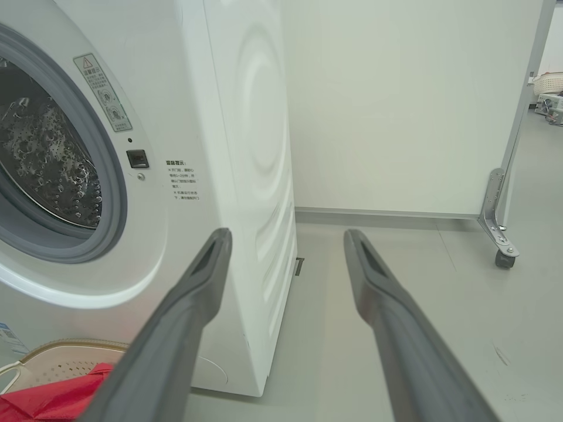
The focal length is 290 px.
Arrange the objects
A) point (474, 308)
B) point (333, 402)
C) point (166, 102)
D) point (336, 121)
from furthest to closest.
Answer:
1. point (336, 121)
2. point (474, 308)
3. point (333, 402)
4. point (166, 102)

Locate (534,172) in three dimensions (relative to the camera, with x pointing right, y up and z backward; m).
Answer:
(1.281, 0.199, -1.446)

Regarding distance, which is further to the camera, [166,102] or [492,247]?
[492,247]

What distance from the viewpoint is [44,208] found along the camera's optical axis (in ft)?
1.729

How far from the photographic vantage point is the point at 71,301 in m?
0.475

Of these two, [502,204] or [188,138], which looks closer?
[188,138]

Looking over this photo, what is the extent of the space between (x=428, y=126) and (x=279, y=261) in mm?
604

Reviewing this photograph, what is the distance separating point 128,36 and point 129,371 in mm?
308

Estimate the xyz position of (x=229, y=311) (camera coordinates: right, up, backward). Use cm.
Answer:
(-7.7, -14.7, -40.8)

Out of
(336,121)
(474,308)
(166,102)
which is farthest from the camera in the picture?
(336,121)

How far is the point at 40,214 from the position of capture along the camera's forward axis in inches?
20.32

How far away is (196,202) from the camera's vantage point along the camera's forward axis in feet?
1.085

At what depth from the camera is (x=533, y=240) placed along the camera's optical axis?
36.65 inches

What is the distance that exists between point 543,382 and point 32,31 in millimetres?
974

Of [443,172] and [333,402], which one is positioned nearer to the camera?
[333,402]

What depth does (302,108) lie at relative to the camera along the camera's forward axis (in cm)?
90.2

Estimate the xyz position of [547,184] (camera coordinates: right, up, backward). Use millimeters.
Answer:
(1219, 121, -1300)

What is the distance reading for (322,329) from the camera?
688mm

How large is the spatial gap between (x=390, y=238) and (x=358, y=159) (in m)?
0.305

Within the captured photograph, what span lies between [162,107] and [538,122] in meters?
3.105

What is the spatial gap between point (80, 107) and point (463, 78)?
0.888 meters

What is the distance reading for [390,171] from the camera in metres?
0.940

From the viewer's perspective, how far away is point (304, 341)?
659 millimetres
